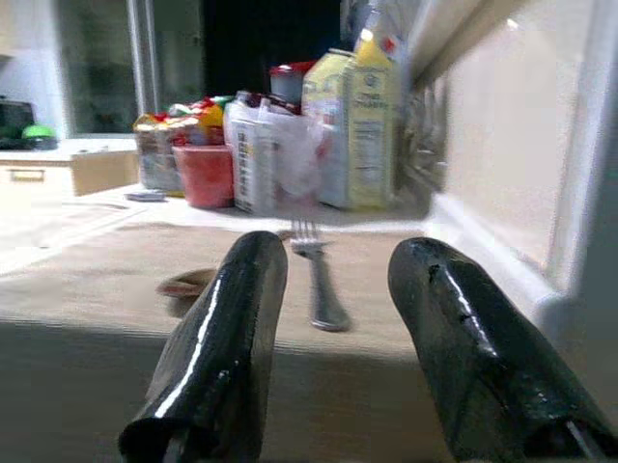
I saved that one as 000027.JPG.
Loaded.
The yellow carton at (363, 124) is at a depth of 0.499 m.
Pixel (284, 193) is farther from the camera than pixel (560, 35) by 0.364 m.
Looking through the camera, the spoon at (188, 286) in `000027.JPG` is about 0.251 m away.
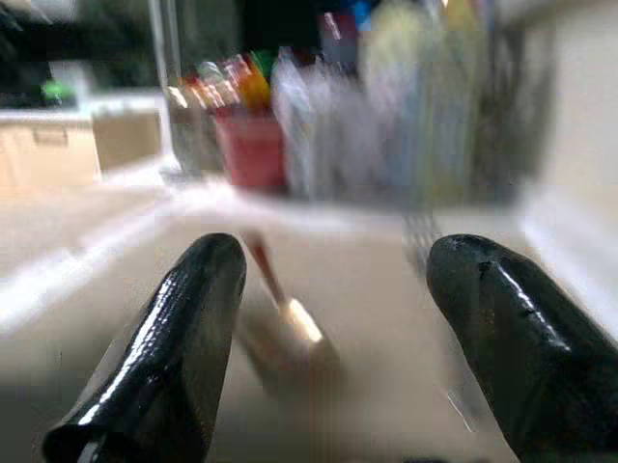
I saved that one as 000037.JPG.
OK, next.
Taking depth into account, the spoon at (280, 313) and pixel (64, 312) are 0.133 m apart.
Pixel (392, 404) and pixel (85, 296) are 0.208 m apart.
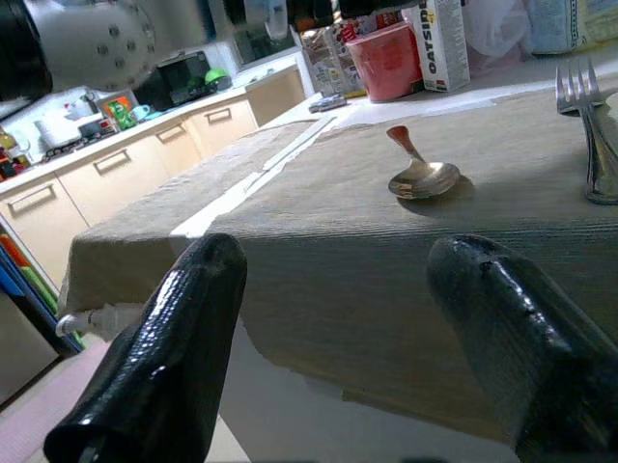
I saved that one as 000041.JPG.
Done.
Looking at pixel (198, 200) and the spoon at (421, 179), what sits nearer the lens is the spoon at (421, 179).
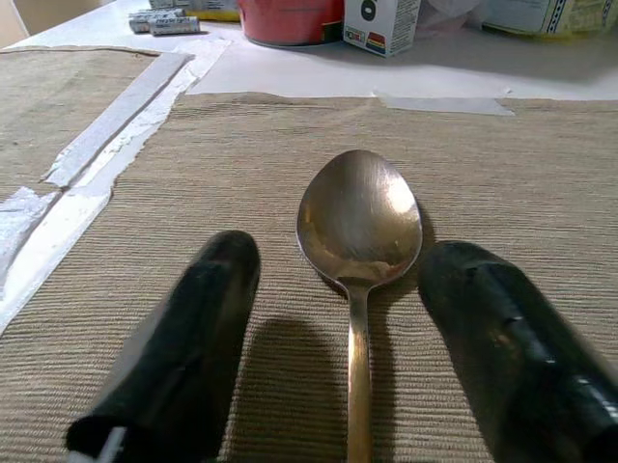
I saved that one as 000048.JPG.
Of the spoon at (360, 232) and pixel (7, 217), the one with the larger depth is pixel (7, 217).
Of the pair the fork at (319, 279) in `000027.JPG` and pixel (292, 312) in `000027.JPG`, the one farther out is the fork at (319, 279) in `000027.JPG`.
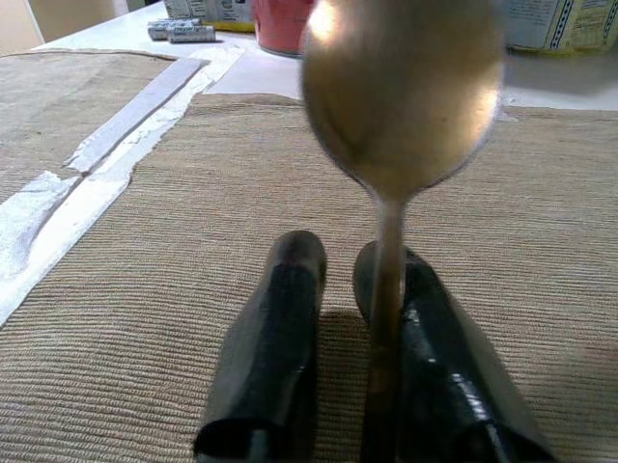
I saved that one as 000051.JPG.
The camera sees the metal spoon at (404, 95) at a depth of 0.085 m.
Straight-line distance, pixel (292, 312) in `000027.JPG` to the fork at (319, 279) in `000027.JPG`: 0.053 m.
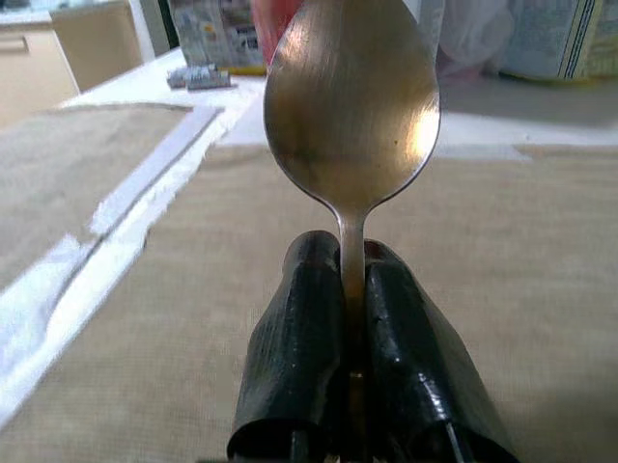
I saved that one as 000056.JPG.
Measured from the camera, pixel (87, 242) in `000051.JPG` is 0.130 m away.
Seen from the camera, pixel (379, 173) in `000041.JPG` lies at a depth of 0.284 m.
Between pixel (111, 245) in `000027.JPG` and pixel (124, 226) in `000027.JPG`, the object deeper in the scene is pixel (124, 226) in `000027.JPG`.
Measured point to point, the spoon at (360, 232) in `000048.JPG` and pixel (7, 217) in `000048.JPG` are 0.132 m apart.
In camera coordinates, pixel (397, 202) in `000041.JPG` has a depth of 0.229 m.
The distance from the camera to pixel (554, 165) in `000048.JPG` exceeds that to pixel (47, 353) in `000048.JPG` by 0.063 m.
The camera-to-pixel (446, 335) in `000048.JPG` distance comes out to 0.095 m.
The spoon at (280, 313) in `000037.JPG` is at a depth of 0.247 m.
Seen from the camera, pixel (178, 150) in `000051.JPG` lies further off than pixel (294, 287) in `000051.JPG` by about 0.109 m.
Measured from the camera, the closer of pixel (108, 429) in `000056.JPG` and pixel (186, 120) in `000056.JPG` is pixel (108, 429) in `000056.JPG`.
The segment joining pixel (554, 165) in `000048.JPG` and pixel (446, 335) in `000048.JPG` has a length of 0.111 m.
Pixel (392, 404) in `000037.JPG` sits 0.179 m from the camera.
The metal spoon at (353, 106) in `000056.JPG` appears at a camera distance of 0.102 m.
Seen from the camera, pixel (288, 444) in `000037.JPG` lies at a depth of 0.157 m.
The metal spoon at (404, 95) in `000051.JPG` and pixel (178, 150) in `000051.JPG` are 0.129 m apart.
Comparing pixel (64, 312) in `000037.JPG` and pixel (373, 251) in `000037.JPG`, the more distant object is pixel (373, 251) in `000037.JPG`.
